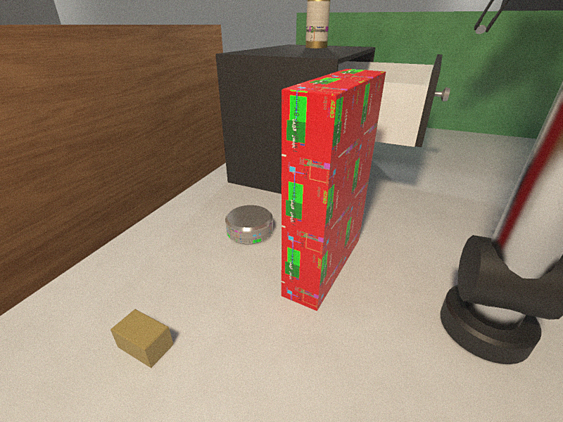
Work out how far the box @ column 325, row 176 is from the camera's viewpoint. Answer in inches.
Answer:
12.5
Work out how far point column 55, row 373 is from the camera's viewpoint. Answer in inches.
Answer:
13.5
Work out how far the can @ column 249, row 224 is from the camera's viewpoint. Answer in inches.
Answer:
21.0
